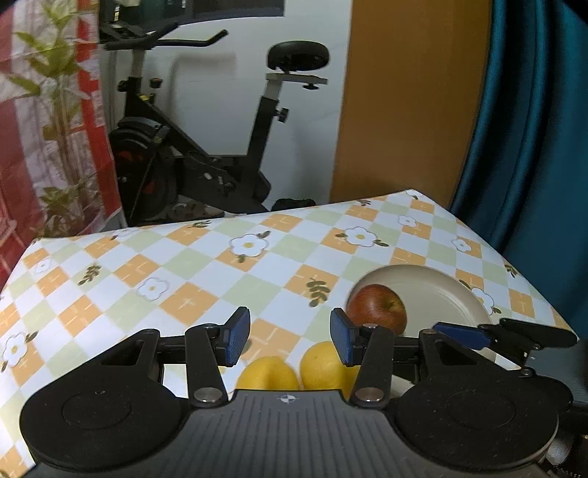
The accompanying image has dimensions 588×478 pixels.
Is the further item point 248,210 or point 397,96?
point 248,210

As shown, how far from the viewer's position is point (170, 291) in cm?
33.0

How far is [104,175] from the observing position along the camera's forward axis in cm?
89.1

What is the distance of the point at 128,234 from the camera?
424 mm

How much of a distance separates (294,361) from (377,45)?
58.7cm

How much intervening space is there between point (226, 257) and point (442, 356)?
0.34m

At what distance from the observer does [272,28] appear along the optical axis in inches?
34.71

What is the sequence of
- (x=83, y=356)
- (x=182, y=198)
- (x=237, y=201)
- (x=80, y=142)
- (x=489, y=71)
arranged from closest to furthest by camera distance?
(x=83, y=356)
(x=489, y=71)
(x=80, y=142)
(x=237, y=201)
(x=182, y=198)

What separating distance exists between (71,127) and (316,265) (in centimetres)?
95.0

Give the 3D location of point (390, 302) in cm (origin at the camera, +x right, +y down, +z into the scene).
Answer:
(10.0, 5.4, 25.8)

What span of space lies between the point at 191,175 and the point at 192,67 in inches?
21.43

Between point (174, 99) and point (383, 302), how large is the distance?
4.393ft

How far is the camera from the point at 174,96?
1116 mm

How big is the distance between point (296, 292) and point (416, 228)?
0.28 metres

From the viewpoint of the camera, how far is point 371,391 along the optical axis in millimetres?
61

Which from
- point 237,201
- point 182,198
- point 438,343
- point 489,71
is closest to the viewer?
point 438,343

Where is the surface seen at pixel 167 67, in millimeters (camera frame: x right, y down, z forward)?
(-587, -869, 1020)

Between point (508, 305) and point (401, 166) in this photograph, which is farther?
point (401, 166)

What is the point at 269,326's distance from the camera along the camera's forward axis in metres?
0.30

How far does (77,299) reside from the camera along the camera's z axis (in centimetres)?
29.6

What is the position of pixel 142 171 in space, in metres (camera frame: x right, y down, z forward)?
(-0.630, -0.326, 1.026)

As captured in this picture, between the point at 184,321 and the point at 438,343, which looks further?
the point at 184,321

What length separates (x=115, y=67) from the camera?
1005 millimetres
